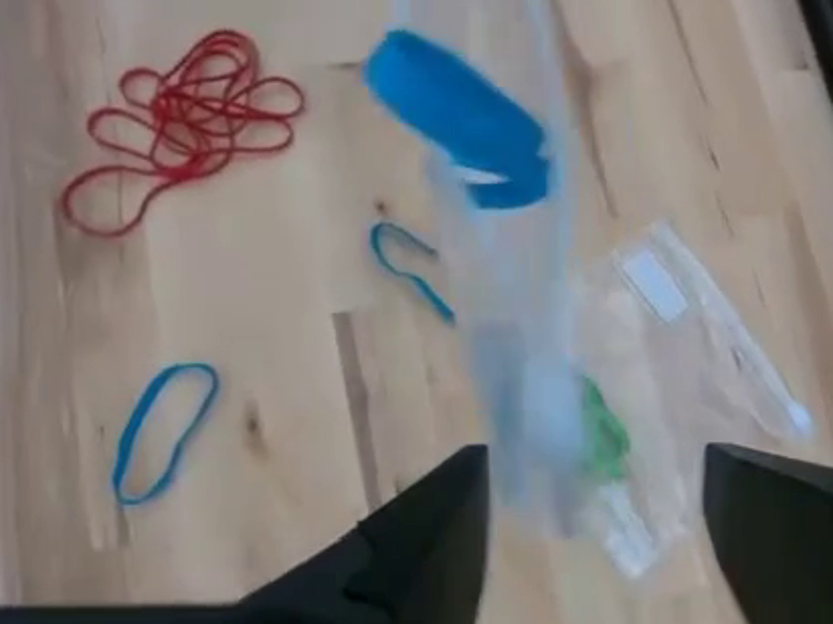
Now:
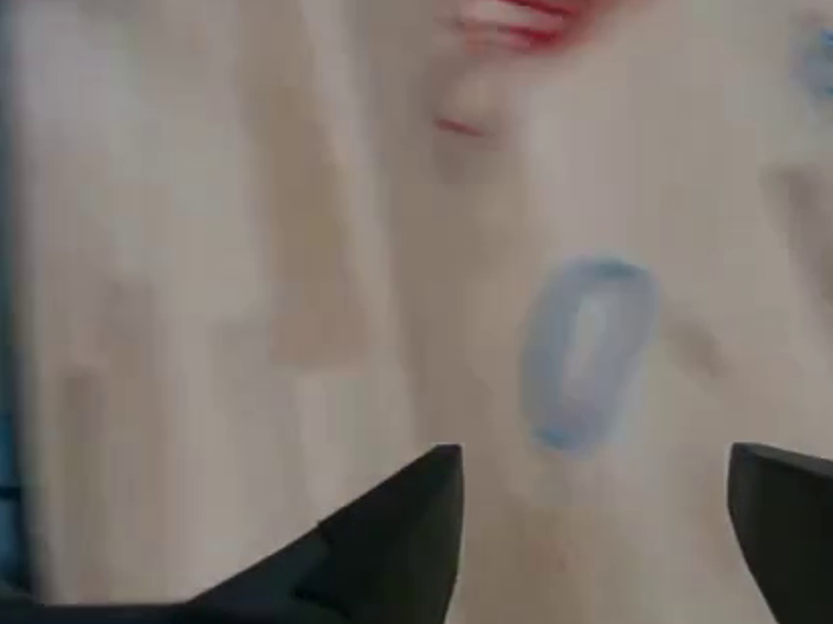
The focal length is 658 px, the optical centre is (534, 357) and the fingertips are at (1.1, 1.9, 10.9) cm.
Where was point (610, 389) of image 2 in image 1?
[175, 456]
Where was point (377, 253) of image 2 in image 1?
out of view
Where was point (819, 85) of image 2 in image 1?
[375, 260]
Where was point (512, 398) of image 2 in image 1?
[98, 462]
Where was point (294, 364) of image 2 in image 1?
out of view
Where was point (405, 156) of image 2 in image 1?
[34, 245]
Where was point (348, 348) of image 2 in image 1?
out of view
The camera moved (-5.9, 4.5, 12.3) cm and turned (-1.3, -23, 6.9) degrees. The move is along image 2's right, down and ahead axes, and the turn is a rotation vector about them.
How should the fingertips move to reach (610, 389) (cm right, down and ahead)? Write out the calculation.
In image 1: (175, 456)
Lens distortion: small
Without the rotation = (175, 456) rotated by (1.3, 23, -6.9) degrees = (481, 453)
Shift in x = 481 - 610 = -129 px
Pixels from centre = 481 - 534 = -53 px
Depth = (focal length · move right - pixels from centre · move ahead) / shift = (658 · (-5.9) - (-53) · 12.3) / (-129) = (-3882.2 - (-651.9)) / (-129) = -3230.3 / (-129) = 25.0 cm
Right of the camera = (x - centre x) · depth / focal length = (610 - 534) · 25.0 / 658 = 2.9 cm
Down from the camera = (y - centre y) · depth / focal length = (389 - 357) · 25.0 / 658 = 1.2 cm
Offset = (right, down, depth) - fingertips = (2.9, 1.2, 25.0) - (1.1, 1.9, 10.9) = (1.8, -0.7, 14.1) cm
Between the fingers? no
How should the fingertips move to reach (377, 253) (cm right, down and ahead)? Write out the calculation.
In image 1: out of view, so can't triangulate
Depth ≈ 29.4 cm
Right of the camera = (x - centre x) · depth / focal length = (377 - 534) · 29.4 / 658 = -7.0 cm
Down from the camera = (y - centre y) · depth / focal length = (253 - 357) · 29.4 / 658 = -4.6 cm
Offset = (right, down, depth) - fingertips = (-7.0, -4.6, 29.4) - (1.1, 1.9, 10.9) = (-8.1, -6.5, 18.5) cm
Between the fingers? no
